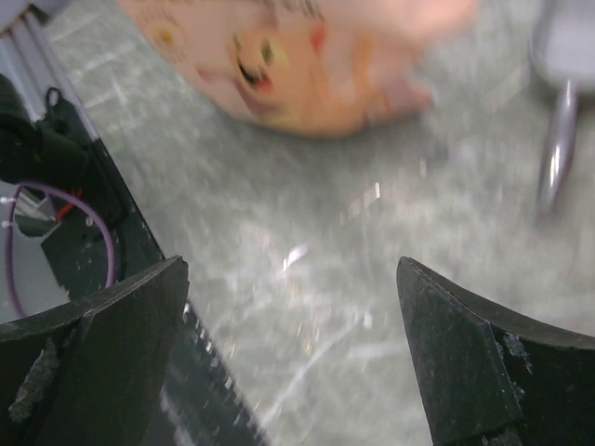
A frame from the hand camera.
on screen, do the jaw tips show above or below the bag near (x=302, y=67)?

Below.

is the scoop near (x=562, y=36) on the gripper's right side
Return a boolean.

True

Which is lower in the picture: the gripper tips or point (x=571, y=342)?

Point (x=571, y=342).

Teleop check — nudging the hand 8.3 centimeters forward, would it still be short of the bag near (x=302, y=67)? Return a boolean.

True

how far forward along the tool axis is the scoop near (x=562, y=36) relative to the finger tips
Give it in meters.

Roughly 0.245 meters.

